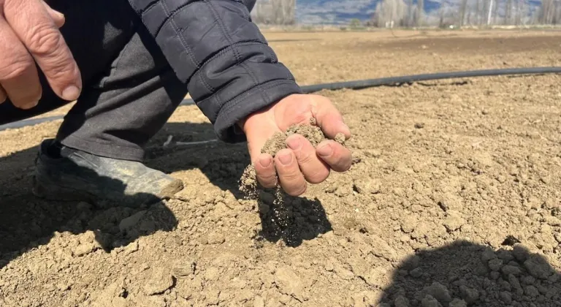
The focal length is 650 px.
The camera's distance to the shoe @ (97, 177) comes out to 120.6cm.
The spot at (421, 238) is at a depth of 109.5cm.
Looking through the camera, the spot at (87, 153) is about 121.8cm away.
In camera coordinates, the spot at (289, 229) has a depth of 113.1cm.
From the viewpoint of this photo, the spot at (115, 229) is 113.7cm away.
